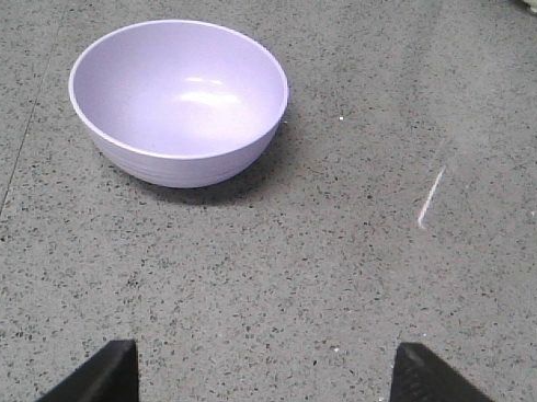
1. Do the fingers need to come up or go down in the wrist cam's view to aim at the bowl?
up
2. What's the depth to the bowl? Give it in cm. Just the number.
39.3
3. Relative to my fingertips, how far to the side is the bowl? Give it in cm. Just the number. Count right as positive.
-6.3
